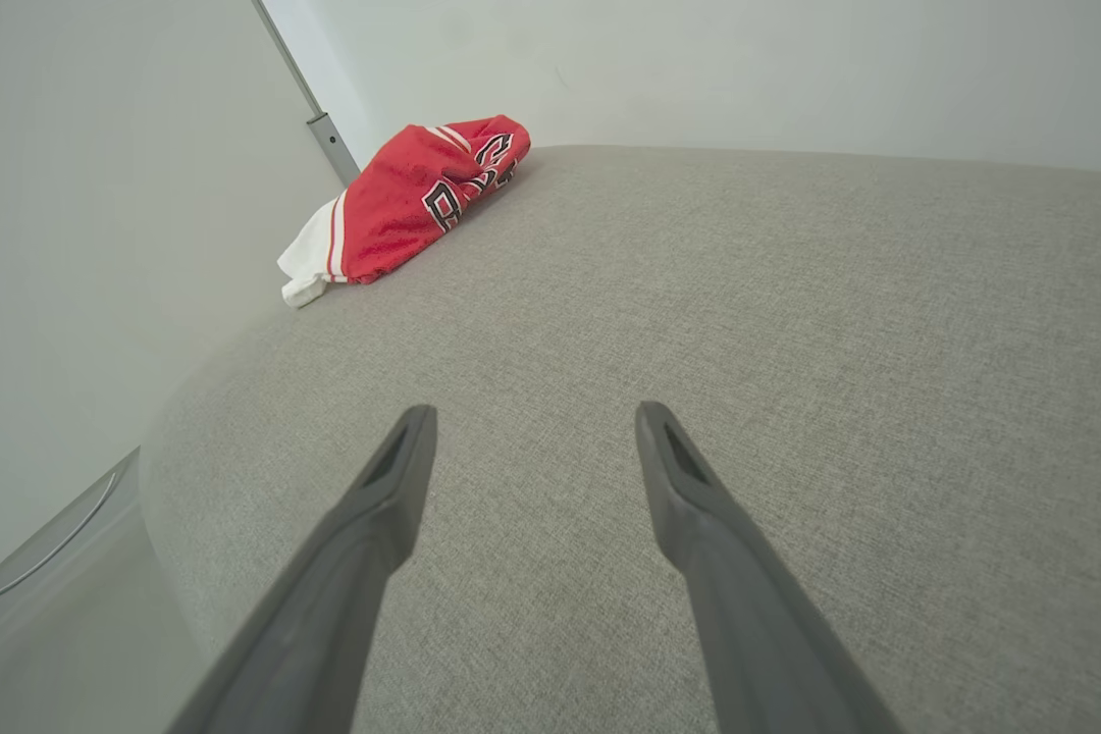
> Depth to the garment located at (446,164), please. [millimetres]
375 mm
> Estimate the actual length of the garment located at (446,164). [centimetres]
25.5 cm
